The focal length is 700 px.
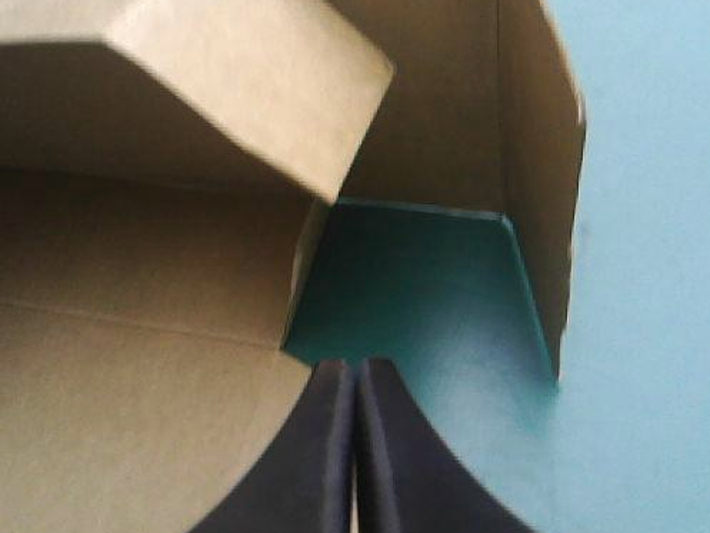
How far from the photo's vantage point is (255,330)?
0.382m

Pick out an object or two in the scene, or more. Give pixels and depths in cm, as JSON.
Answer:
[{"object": "point", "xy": [357, 377], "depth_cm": 11.1}]

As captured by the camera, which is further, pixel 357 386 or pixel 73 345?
pixel 73 345

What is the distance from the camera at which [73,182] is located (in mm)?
450

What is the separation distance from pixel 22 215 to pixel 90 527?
20.6 cm

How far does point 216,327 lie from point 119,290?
6.6 centimetres

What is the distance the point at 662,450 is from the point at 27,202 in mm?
387

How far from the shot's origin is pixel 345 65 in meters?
0.285

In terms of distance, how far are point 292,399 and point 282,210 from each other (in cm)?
11.6

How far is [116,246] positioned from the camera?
1.383ft

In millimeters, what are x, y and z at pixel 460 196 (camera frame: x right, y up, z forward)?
(59, 39, 392)

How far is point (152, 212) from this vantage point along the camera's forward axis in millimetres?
431

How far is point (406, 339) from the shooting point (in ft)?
1.209

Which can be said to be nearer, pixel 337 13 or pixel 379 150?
pixel 337 13

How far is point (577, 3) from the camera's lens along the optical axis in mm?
474

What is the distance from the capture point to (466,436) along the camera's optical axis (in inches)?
13.39

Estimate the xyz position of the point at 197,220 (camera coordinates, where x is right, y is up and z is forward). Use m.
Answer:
(-0.095, 0.028, 0.423)

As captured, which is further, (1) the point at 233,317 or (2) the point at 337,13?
(1) the point at 233,317
